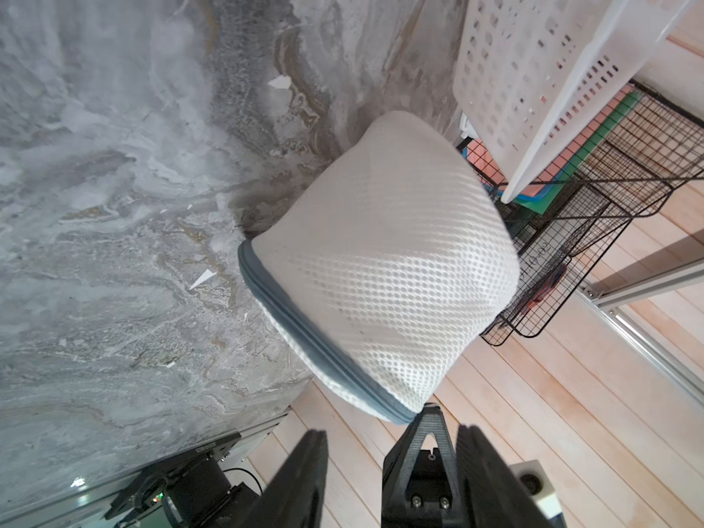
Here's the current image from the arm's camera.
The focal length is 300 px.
<question>Robot self-check: advance 100 mm in gripper direction; still short of the laundry bag near column 383, row 272?</question>
<answer>nope</answer>
<question>How far is the laundry bag near column 383, row 272 displaced vertically from the end effector's aim, in the end effector frame? (in mm) Digits only. Use signs: + is up.</question>
<answer>+17</answer>
